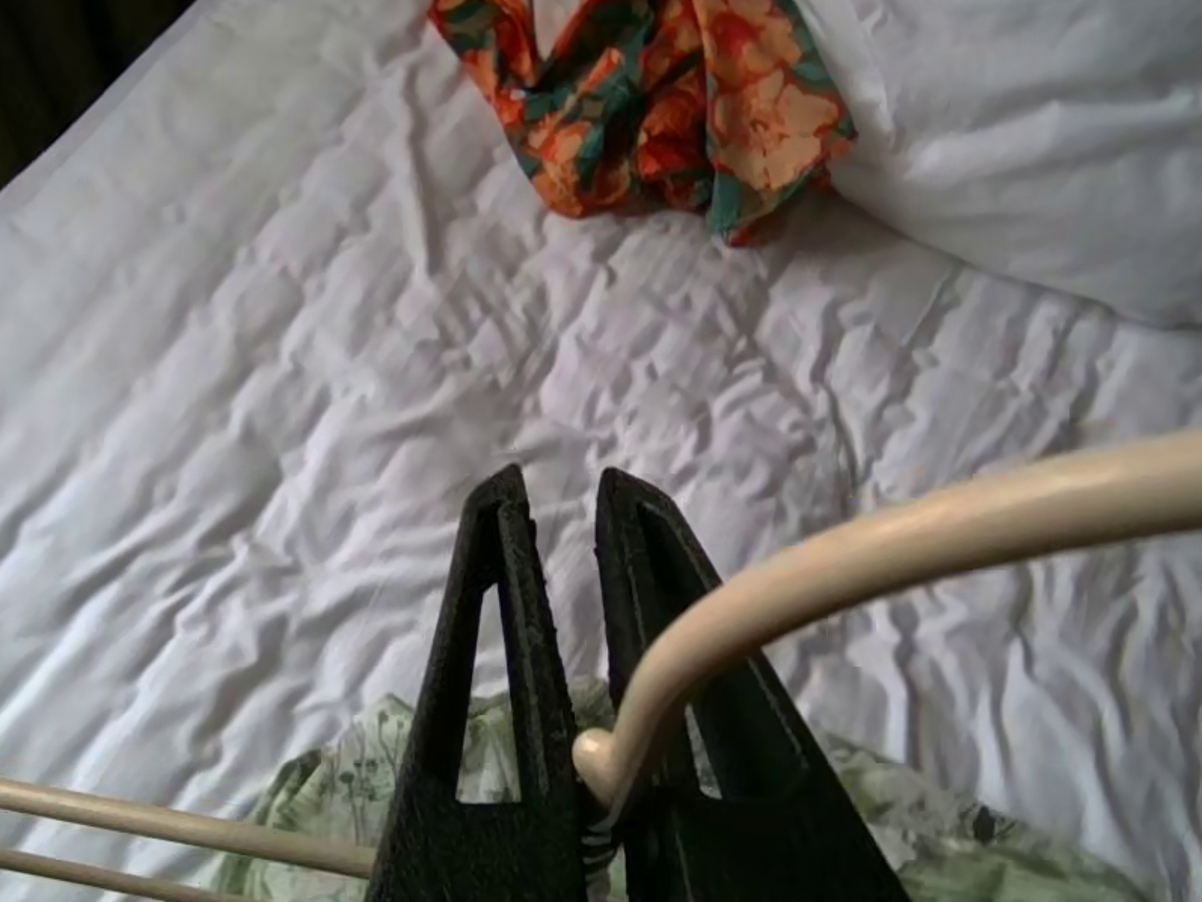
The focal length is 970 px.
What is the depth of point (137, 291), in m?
0.723
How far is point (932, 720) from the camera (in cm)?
61.1
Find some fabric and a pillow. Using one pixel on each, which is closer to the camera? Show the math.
Fabric: at (674, 113), depth ≈ 71.8 cm
Pillow: at (1171, 151), depth ≈ 65.1 cm
Depths: 65.1 < 71.8
Closer to the camera: pillow
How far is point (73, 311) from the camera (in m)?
0.714
